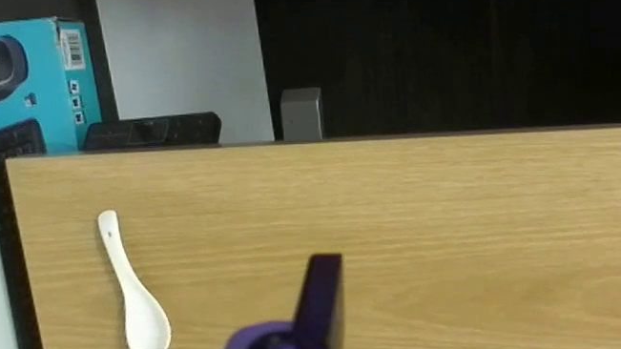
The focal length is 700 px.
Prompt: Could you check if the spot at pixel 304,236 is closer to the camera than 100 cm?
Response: Yes.

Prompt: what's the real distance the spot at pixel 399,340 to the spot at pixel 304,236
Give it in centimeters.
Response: 12.3

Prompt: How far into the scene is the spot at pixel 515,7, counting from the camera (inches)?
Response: 47.5

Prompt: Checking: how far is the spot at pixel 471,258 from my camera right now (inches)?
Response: 22.3

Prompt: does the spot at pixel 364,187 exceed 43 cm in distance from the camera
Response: Yes.

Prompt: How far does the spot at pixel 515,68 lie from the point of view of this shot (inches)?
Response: 48.4

